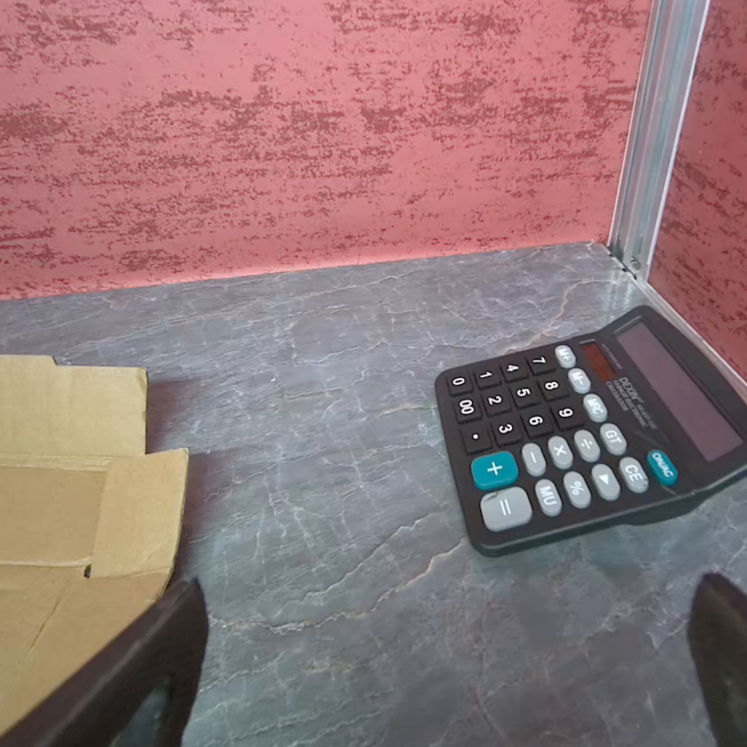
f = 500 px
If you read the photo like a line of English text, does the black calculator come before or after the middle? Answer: After
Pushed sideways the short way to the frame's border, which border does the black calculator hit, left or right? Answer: Right
